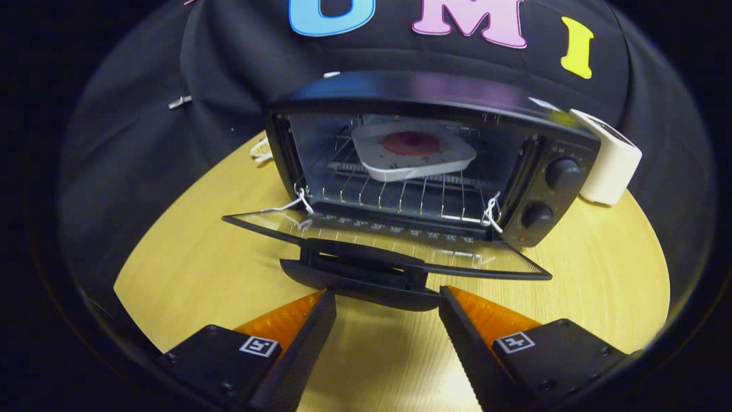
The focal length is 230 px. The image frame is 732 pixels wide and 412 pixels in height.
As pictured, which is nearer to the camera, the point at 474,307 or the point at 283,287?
the point at 474,307

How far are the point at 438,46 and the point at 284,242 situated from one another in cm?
70.4

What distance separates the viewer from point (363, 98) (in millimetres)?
173

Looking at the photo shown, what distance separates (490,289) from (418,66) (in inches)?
26.84

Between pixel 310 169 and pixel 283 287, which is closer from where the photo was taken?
pixel 283 287

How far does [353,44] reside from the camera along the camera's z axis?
0.52 meters

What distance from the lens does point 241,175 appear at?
1.421 ft

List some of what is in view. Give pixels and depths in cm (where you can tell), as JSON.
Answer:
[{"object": "bench", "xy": [182, 274]}, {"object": "toaster oven", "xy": [425, 155], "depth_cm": 26.5}, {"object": "door handle", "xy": [362, 281]}, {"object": "wire rack", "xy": [397, 195]}]

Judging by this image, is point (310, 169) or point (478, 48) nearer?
point (310, 169)

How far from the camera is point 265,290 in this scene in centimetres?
23.4

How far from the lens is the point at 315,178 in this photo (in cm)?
29.0

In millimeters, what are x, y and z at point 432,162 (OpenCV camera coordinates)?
(78, -60, 255)

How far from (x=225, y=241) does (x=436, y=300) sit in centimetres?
31.2

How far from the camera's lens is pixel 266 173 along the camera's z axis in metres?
0.43

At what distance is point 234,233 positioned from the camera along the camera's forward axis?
30.8 centimetres

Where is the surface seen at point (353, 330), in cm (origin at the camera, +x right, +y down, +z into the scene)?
(-1.6, 14.3, 19.5)

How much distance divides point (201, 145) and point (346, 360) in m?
0.87

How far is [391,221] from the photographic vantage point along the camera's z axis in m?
0.25
